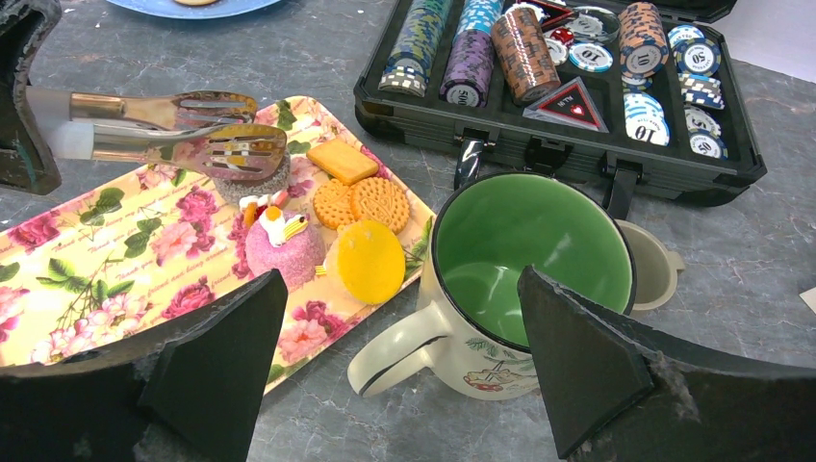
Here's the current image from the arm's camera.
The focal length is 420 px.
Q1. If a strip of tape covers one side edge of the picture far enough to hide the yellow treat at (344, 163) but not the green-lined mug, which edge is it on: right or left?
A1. Left.

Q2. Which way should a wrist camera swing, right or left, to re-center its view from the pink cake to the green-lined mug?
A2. Right.

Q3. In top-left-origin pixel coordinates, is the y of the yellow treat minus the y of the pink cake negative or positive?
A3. Negative.

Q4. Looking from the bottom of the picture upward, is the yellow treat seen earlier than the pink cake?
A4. No.

